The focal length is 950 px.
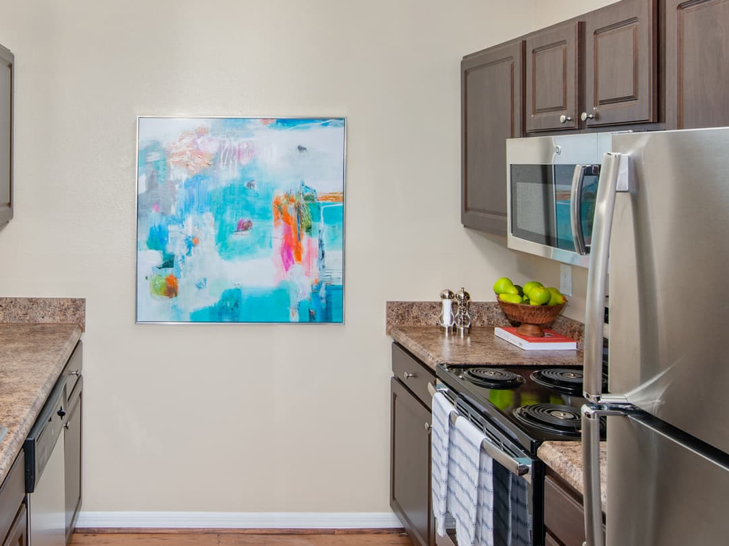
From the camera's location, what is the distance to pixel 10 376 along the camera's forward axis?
283cm

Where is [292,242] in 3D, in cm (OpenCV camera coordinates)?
(-32, -13, 409)

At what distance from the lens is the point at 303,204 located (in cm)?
409

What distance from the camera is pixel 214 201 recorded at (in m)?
4.03

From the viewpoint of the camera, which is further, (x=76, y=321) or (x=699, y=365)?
(x=76, y=321)

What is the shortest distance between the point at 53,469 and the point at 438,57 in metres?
2.40

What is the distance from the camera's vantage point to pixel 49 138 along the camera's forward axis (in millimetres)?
3912

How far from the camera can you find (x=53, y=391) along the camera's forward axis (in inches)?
118

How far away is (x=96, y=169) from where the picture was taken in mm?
3949

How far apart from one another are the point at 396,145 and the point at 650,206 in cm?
280

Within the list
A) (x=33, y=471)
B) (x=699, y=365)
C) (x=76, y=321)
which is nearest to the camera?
(x=699, y=365)

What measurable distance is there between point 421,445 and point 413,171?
4.03ft

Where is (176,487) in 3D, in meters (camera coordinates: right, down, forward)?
(-0.84, 0.95, 4.05)

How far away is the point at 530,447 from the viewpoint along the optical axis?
2237 mm

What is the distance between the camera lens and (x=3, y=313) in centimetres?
388

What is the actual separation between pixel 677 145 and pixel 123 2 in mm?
3140

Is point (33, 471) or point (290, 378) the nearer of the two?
point (33, 471)

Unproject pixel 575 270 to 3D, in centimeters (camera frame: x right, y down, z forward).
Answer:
(81, 0, 389)

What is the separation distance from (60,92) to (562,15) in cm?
206

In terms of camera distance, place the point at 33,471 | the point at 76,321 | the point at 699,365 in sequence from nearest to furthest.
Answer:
1. the point at 699,365
2. the point at 33,471
3. the point at 76,321

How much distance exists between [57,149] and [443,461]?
2.12 m

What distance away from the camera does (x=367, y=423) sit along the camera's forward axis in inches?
165
